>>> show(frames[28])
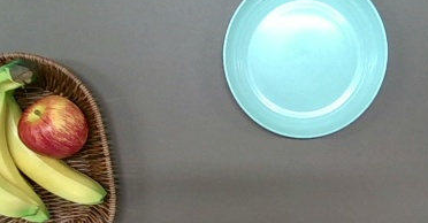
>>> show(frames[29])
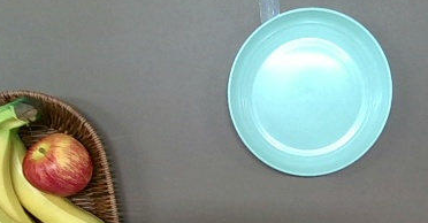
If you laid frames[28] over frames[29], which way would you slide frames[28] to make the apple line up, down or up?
Down

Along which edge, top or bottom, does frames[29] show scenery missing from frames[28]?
Top

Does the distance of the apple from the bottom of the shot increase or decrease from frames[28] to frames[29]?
Decrease

